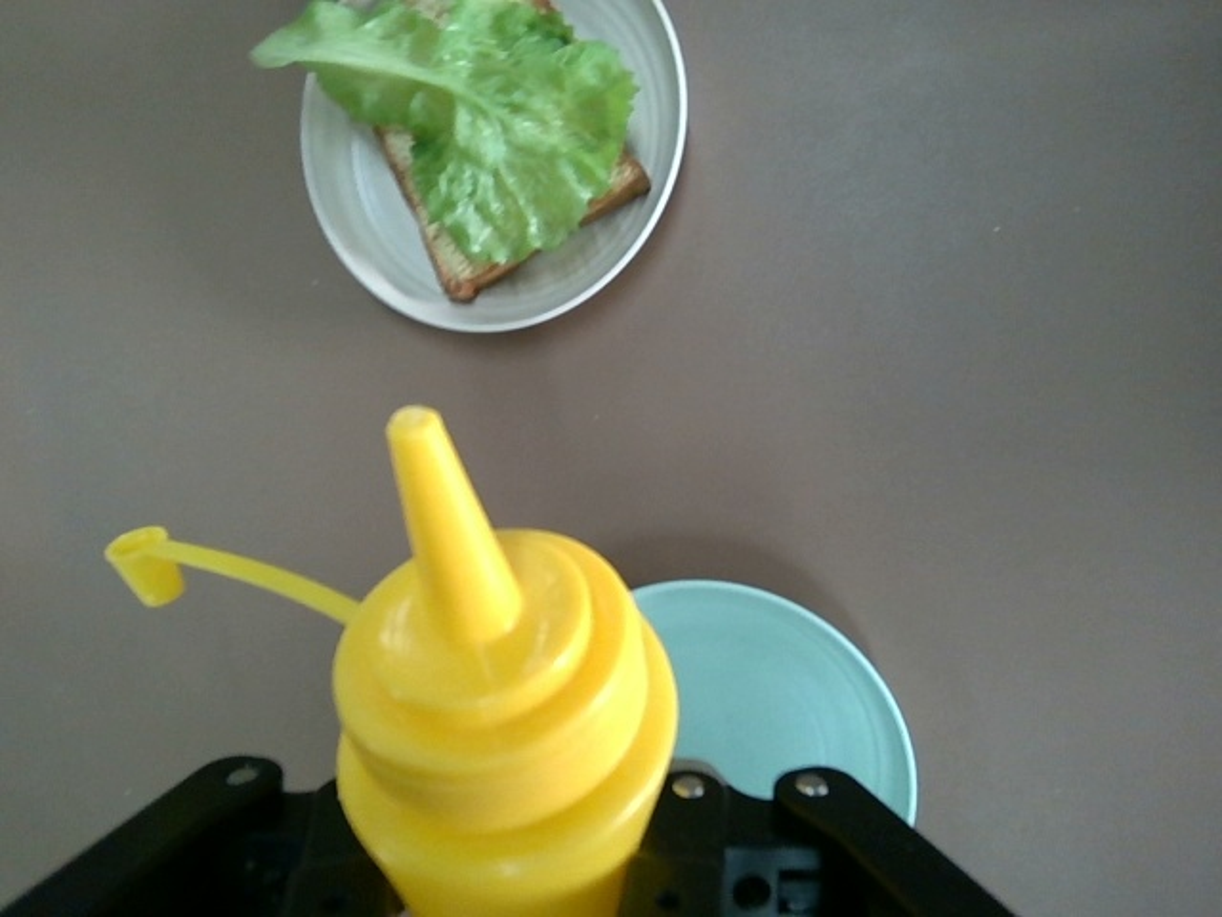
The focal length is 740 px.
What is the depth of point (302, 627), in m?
0.439
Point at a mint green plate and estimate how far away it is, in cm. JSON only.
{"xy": [778, 696], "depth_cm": 37.2}
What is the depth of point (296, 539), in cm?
43.5
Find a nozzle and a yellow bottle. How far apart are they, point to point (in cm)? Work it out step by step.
Nozzle: pixel (468, 581), depth ≈ 9.2 cm
Yellow bottle: pixel (506, 682), depth ≈ 8.9 cm
Difference in the image plane ≈ 1.3 cm
Depth difference = 9.2 - 8.9 = 0.3 cm
Distance = √(difference in the image plane² + depth difference²) = √(1.3² + 0.3²) = 1.3 cm
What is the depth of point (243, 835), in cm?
11.1
